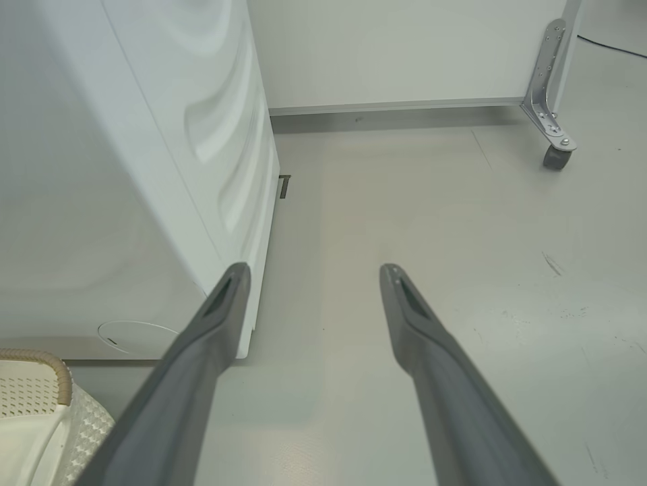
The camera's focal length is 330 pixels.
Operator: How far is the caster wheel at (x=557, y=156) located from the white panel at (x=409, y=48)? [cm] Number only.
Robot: 35.3
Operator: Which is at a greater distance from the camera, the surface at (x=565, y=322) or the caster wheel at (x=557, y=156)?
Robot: caster wheel at (x=557, y=156)
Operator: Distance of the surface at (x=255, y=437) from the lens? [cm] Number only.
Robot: 37.2
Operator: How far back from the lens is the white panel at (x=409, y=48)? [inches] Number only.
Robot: 26.1
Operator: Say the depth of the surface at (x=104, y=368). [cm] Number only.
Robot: 43.0
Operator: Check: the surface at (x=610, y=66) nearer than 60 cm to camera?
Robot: no
